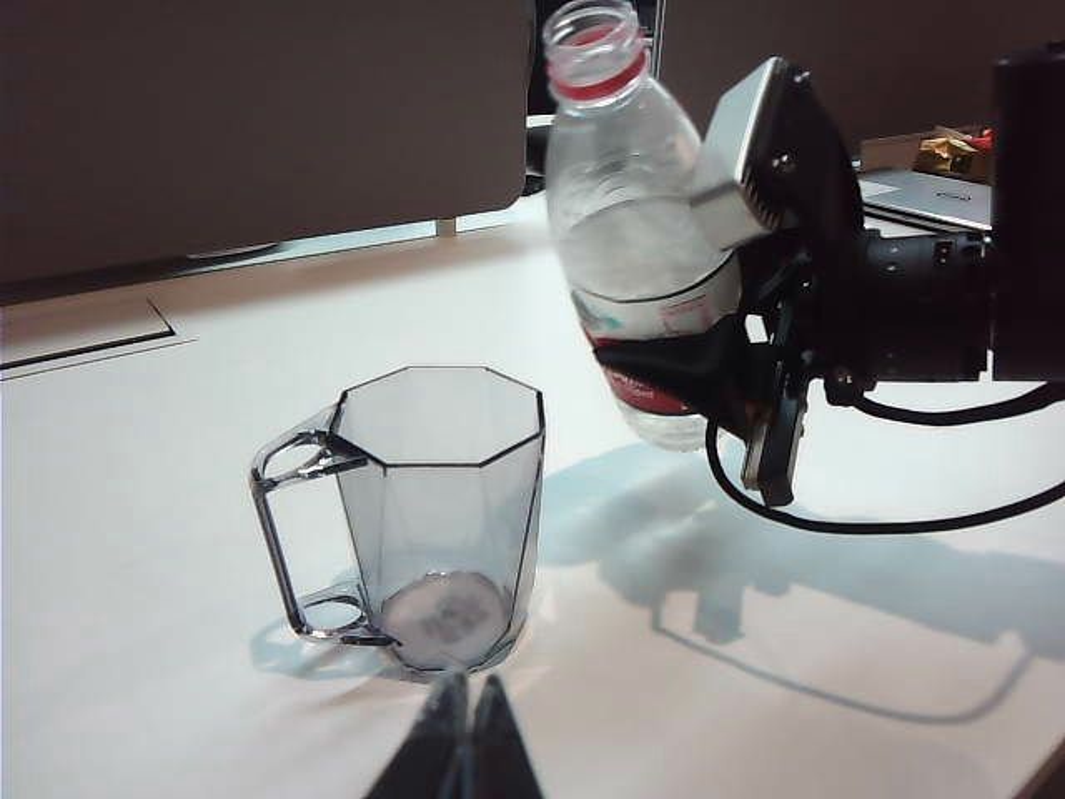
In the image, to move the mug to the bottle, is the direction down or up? Up
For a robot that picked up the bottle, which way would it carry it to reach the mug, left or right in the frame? Left
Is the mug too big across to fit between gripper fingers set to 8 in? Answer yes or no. No
